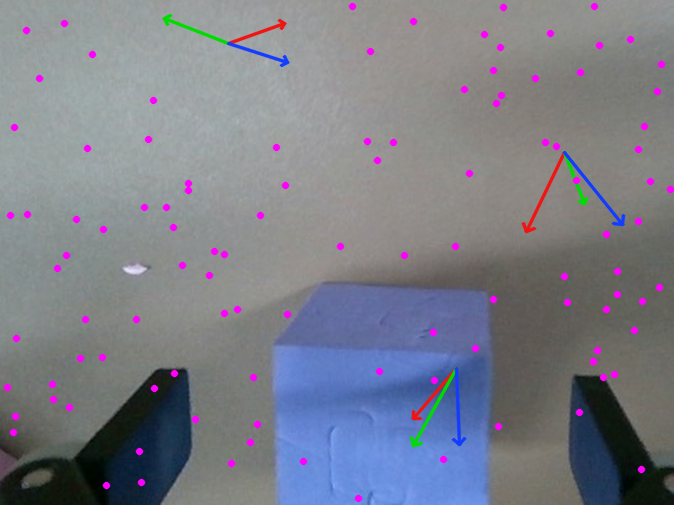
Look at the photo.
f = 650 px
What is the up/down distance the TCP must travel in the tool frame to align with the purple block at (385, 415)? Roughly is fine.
Estimate: 5mm down.
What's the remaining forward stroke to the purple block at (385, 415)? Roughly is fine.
Roughly 6mm.
